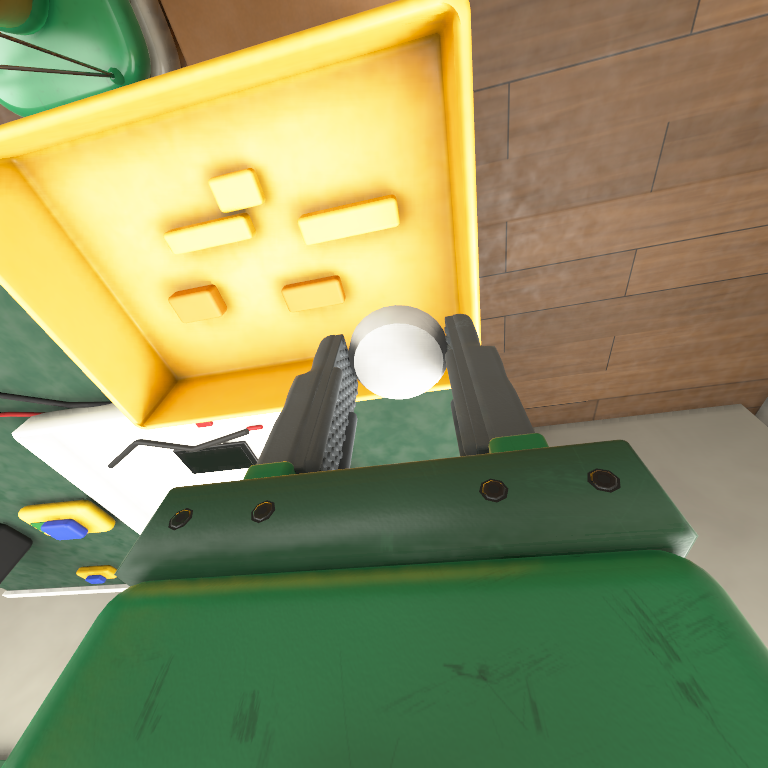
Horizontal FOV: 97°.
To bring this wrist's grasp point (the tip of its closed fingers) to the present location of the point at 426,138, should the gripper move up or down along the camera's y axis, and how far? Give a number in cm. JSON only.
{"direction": "up", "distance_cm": 27.3}

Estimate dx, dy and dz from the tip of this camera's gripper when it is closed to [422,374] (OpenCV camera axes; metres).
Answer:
(0.010, 0.010, -0.006)

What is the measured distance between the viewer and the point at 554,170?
105.3cm

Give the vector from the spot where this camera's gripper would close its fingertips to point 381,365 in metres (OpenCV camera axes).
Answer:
(-0.008, 0.006, -0.008)

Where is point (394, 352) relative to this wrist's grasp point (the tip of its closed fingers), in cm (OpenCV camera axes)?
(-0.2, 0.1, -1.2)

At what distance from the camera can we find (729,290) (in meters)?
1.277

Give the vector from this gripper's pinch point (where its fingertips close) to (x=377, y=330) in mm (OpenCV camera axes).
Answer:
(-9, -7, -17)

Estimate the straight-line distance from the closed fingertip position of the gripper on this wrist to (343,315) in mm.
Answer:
412

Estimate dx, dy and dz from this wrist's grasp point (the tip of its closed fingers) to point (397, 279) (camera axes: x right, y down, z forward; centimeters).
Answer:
(1.4, -14.1, 35.4)

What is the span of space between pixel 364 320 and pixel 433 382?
0.132ft

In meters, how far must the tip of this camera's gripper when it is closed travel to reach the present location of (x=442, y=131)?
0.372

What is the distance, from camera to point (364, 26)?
0.844 feet

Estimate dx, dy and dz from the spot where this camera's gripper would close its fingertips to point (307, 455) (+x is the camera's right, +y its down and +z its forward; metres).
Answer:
(-0.027, 0.033, -0.062)

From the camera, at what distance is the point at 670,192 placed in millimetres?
1081

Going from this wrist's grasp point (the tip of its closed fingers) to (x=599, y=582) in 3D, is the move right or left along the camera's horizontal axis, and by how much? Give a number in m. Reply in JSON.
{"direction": "right", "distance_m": 0.022}

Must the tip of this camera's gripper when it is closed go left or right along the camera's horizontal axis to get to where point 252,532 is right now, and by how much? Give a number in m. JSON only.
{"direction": "left", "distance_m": 0.030}

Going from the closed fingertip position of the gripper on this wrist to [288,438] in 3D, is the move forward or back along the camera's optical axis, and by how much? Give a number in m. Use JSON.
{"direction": "back", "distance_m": 0.057}

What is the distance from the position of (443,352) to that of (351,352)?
0.039 meters

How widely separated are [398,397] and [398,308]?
0.133ft

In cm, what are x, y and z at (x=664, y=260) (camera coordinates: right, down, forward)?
(100.1, -44.1, 121.5)
